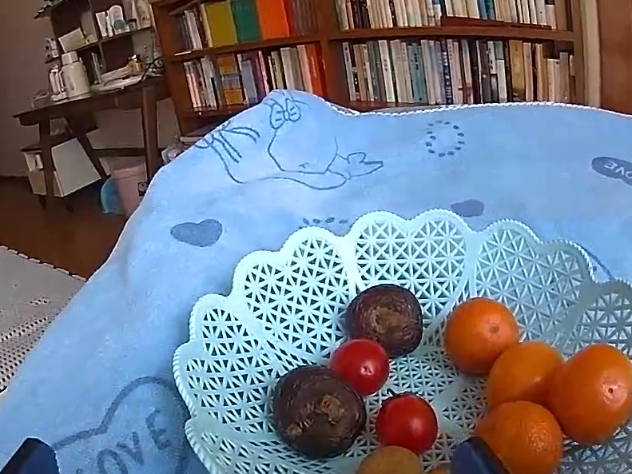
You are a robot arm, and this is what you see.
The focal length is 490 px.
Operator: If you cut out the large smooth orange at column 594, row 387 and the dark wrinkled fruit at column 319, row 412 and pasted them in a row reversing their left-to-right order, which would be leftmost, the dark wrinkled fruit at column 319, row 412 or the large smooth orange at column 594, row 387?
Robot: the large smooth orange
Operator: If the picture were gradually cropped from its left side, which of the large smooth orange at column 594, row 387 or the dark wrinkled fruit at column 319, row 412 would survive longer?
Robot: the large smooth orange
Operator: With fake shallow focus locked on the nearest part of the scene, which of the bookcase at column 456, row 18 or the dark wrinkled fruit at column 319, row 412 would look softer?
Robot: the bookcase
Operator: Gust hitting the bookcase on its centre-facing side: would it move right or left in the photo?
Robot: right
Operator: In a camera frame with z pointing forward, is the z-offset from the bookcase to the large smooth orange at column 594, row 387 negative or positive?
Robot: negative
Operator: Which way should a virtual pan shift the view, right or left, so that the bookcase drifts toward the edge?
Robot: left
